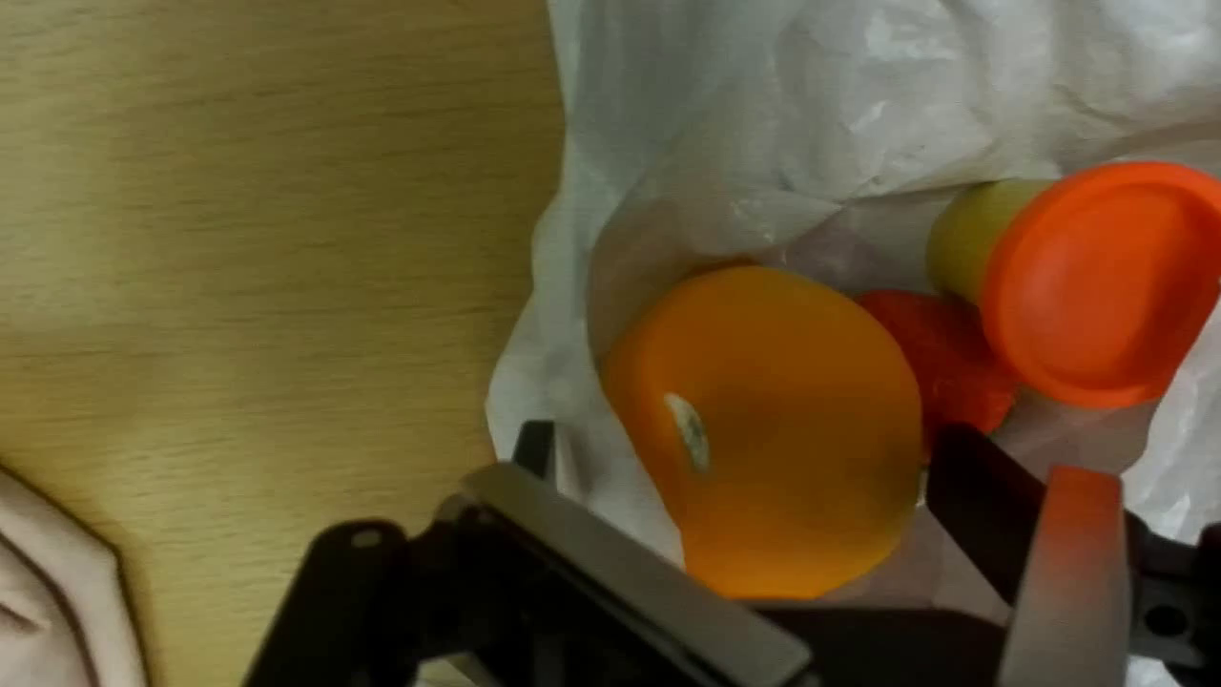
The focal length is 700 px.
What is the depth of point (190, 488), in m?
0.233
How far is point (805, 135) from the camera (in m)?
0.174
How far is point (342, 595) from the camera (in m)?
0.091
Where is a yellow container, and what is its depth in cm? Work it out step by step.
Position in the image: (1102, 281)
Endpoints: (1074, 174), (1074, 403)
Apparent size = 403 - 174 = 229 px
True size ~ 4.8 cm
Distance from the camera = focal length * true size / apparent size = 700 * 4.8 / 229 = 14.7 cm
